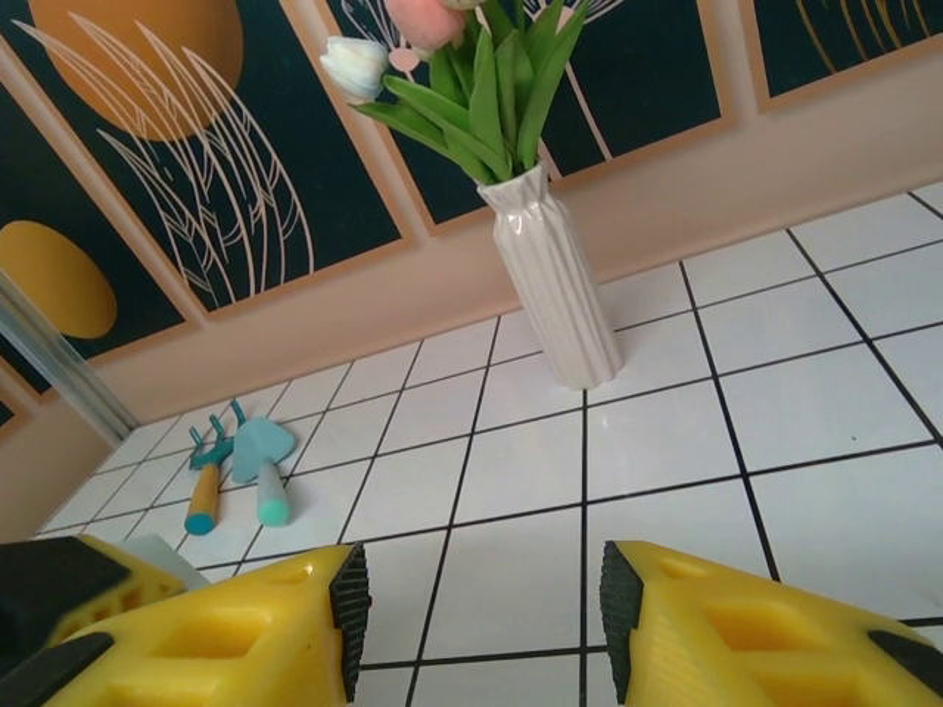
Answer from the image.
Q1. Is the vase at pixel [535, 236] small enough across to fit a 8 cm opening? (Y/N)
A1. Y

Q2. Estimate the distance from the camera to the vase at pixel [535, 236]. Round it.
A2. It's roughly 41 cm from the lens.

